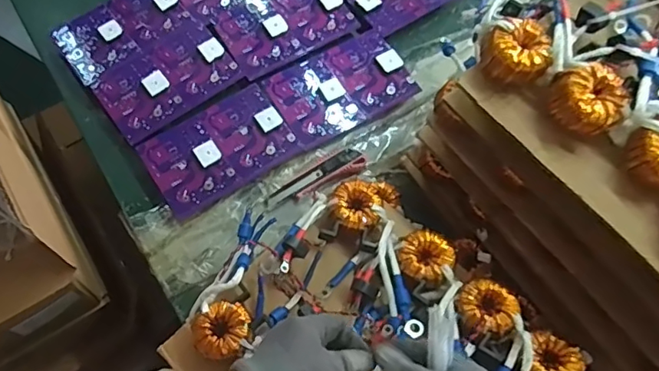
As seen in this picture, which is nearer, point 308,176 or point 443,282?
point 443,282

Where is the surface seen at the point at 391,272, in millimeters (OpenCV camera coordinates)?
(62, 93, 572)

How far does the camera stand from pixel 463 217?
0.709m

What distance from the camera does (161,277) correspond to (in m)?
0.654

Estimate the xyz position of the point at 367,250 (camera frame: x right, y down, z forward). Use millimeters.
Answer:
(39, 73, 600)

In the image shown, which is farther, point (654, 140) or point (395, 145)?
point (395, 145)

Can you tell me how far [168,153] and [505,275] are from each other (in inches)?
18.23

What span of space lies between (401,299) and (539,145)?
20.1 centimetres

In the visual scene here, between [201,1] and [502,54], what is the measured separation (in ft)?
1.608

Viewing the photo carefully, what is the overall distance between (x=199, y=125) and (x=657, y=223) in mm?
519

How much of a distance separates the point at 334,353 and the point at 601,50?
0.369m

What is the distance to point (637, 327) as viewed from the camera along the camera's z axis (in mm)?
565

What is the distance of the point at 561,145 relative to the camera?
529 mm

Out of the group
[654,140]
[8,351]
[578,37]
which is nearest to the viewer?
[654,140]

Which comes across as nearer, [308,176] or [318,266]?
[318,266]

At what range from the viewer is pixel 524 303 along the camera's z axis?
0.670m

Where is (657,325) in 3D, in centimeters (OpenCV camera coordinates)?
(30.2, 13.2, 55.1)

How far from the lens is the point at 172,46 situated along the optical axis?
0.760m

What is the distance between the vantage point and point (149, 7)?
0.778 m

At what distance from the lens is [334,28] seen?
81.2 centimetres

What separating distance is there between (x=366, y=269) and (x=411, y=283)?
0.163 ft

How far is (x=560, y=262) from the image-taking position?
595 millimetres

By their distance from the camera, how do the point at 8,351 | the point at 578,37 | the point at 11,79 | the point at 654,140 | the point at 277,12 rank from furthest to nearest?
the point at 11,79 > the point at 277,12 > the point at 8,351 > the point at 578,37 > the point at 654,140
